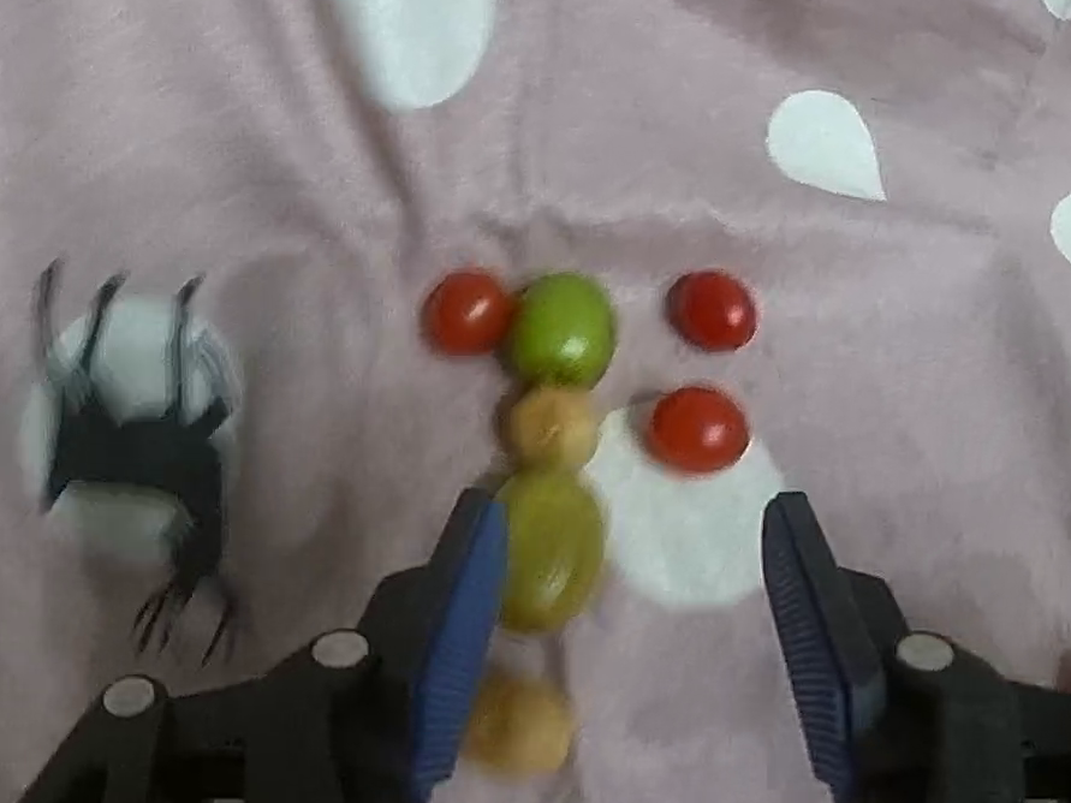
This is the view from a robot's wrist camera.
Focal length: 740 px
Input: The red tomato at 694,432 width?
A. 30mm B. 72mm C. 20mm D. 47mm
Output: A.
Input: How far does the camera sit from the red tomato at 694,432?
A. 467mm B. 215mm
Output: B.
